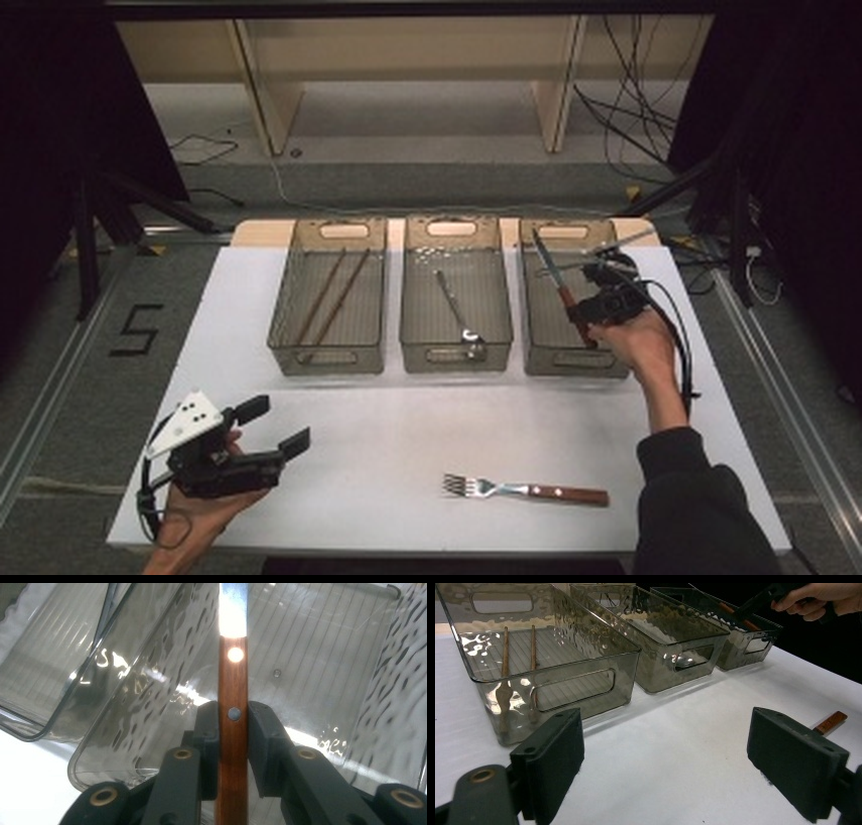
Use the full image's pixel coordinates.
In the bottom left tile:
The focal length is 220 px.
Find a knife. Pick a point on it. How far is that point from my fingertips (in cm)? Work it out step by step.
Where the fingertips would meet: pixel (230, 716), depth: about 11.2 cm
Knife: pixel (233, 674), depth: about 8.5 cm
Forward = object depth - fingertip depth = 8.5 - 11.2 = -2.7 cm
Right of the fingertips: about -0.1 cm
Down from the fingertips: about -1.8 cm
Straight-line distance = sqrt(forward^2 + right^2 + down^2) = sqrt((-2.7)^2 + (-0.1)^2 + (-1.8)^2) = 3.2 cm
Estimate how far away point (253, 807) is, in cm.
16.7
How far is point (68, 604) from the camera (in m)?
0.231
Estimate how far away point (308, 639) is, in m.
0.199
